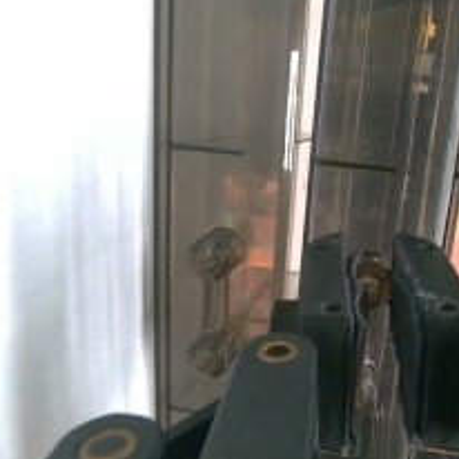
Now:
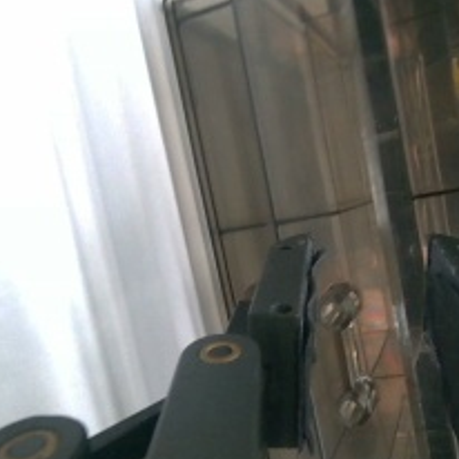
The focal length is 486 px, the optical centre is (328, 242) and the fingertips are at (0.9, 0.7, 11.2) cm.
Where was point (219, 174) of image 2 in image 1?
[182, 85]
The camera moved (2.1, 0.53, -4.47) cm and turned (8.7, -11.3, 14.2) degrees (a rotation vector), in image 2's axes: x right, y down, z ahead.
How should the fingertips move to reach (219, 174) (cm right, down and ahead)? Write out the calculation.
In image 1: (182, 85)
Lens distortion: small
Without the rotation = (182, 85) rotated by (-8.7, 11.3, -14.2) degrees = (262, 193)
Disparity in x = 262 - 219 = 43 px
Pixels from centre = 262 - 328 = -66 px
Depth = (focal length * move right - pixels from centre * move ahead) / disparity = (486 * 2.1 - (-66) * (-4.47)) / 43 = (1020.6 - 295.02) / 43 = 725.58 / 43 = 16.9 cm
Right of the camera = (x - centre x) * depth / focal length = (219 - 328) * 16.9 / 486 = -3.8 cm
Down from the camera = (y - centre y) * depth / focal length = (174 - 242) * 16.9 / 486 = -2.4 cm
From the fingertips = (right, down, depth) - fingertips = (-3.8, -2.4, 16.9) - (0.9, 0.7, 11.2) = (-4.7, -3.1, 5.7) cm
Would closing now pinch that exact spot? no
